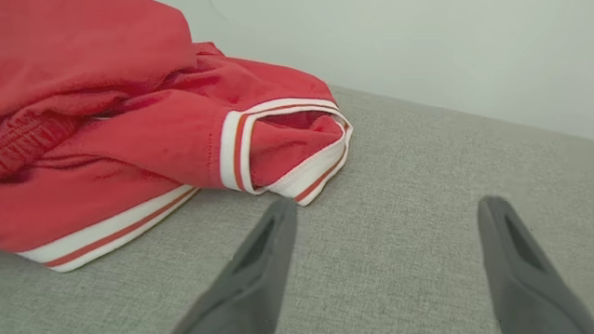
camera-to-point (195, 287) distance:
0.23 m
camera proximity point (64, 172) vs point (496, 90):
point (64, 172)
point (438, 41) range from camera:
0.57 m
